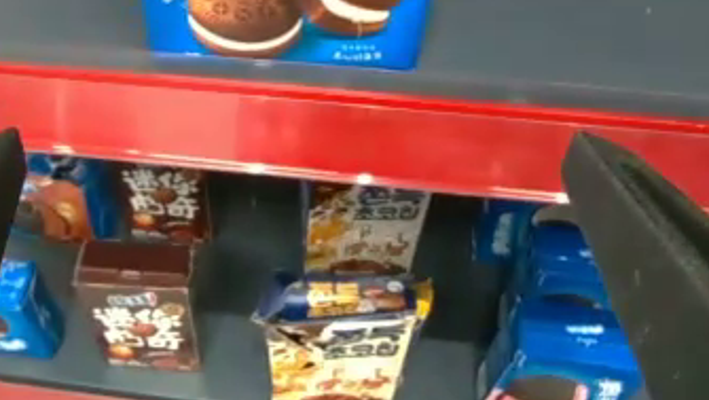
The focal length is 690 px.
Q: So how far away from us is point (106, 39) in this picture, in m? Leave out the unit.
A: 0.274
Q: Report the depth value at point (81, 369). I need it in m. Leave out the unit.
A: 0.606
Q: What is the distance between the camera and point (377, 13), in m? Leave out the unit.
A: 0.249
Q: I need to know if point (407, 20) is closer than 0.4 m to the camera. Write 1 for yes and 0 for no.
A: 1
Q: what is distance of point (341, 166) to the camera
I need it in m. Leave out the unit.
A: 0.269
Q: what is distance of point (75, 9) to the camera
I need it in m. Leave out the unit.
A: 0.286
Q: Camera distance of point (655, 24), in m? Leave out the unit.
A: 0.299
